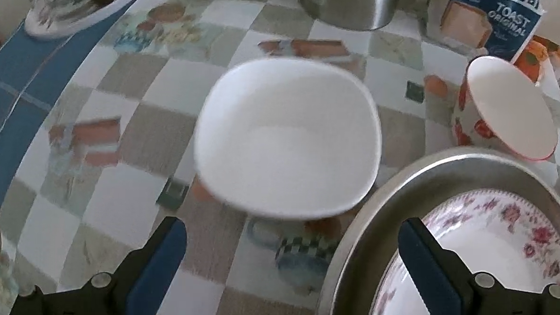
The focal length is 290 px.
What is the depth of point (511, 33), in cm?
24.9
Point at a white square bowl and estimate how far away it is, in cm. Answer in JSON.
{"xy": [287, 143], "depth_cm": 23.6}
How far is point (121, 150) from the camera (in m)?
0.223
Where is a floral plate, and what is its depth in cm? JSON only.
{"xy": [504, 266], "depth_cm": 16.0}
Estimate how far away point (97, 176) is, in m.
0.209
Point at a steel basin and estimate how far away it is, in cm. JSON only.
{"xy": [386, 195], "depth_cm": 15.4}
